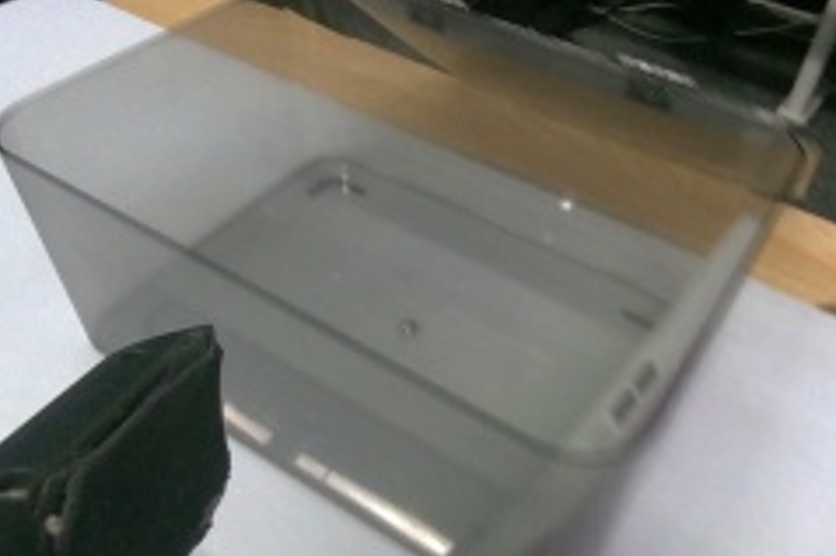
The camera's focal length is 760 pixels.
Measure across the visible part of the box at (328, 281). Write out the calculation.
Physical size ≈ 19.5 cm
Endpoints: (242, 437), (477, 16)
Size in the image = √((477 - 242)² + (437 - 16)²) = 482 px
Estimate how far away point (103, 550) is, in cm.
6.6
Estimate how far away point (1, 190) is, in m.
0.372
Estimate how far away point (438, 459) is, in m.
0.204
